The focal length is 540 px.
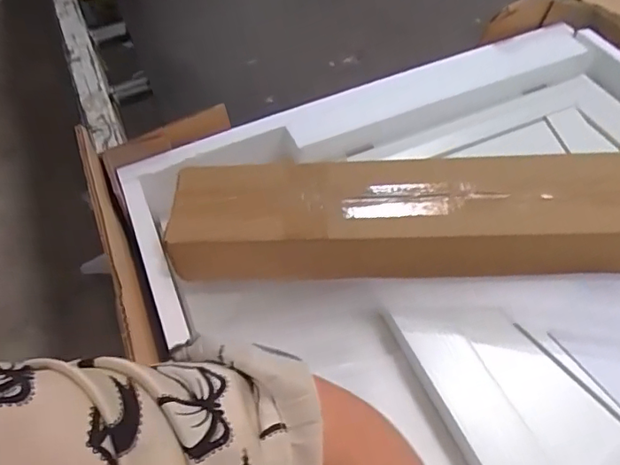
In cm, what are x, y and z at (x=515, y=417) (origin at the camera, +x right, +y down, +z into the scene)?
(17.2, 15.5, 43.7)

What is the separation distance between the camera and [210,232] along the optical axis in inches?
19.59

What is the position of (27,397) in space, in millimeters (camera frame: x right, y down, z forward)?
(-98, 57, 186)

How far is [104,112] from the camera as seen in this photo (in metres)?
0.926

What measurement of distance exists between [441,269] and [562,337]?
0.391 feet

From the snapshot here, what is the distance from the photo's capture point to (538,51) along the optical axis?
2.275 ft

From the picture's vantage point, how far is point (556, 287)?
0.472m

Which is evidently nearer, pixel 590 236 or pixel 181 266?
pixel 590 236

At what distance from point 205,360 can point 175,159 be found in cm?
39.0

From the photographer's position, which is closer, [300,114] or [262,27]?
[300,114]

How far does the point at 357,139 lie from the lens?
0.634 m

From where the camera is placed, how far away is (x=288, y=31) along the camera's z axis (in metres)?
1.239

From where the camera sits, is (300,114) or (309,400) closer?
(309,400)

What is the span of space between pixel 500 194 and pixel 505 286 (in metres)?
0.085

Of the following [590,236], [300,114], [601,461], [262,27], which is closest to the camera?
[601,461]

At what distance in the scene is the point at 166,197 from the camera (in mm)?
633

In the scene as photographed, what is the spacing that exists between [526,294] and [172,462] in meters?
0.366

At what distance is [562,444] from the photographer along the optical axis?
1.354 ft

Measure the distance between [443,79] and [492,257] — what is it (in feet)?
0.900

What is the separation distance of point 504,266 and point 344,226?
0.156m

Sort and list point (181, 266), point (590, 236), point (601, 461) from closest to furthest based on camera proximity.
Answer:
point (601, 461), point (590, 236), point (181, 266)

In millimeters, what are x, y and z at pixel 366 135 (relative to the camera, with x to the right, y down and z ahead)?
(66, -112, 636)

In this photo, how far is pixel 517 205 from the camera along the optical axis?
0.486 metres
